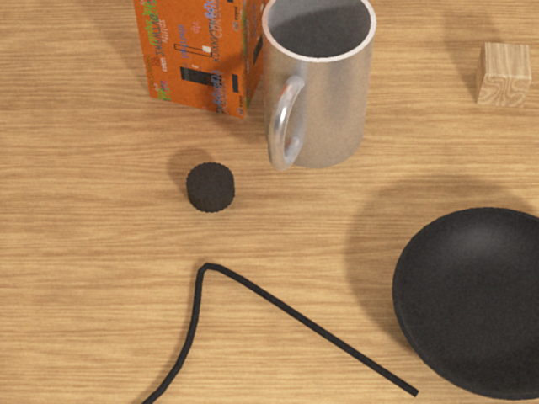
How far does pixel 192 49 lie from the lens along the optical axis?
594mm

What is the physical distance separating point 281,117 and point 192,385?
16.3cm

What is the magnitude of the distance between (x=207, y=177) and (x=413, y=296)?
15.3 cm

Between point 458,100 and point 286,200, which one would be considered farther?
point 458,100

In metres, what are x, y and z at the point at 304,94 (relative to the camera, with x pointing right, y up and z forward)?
(0.021, 0.065, 0.553)

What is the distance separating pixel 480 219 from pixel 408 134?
9.6 cm

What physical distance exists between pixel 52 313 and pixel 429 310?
0.23 m

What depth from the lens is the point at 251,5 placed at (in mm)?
582

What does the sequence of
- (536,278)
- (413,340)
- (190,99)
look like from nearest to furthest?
(413,340) < (536,278) < (190,99)

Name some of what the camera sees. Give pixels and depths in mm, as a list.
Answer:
- block [503, 74]: 615 mm
- bowl [474, 300]: 549 mm

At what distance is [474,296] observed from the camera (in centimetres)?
55.0

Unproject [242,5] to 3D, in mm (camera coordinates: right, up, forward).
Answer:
(-16, 121, 562)

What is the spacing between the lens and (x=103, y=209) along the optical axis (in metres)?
0.59

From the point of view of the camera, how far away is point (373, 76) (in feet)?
2.16

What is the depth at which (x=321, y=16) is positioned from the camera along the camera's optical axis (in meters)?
0.59

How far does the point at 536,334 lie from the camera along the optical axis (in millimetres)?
535

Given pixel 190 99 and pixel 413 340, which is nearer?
pixel 413 340

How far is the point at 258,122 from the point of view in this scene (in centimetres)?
63.5
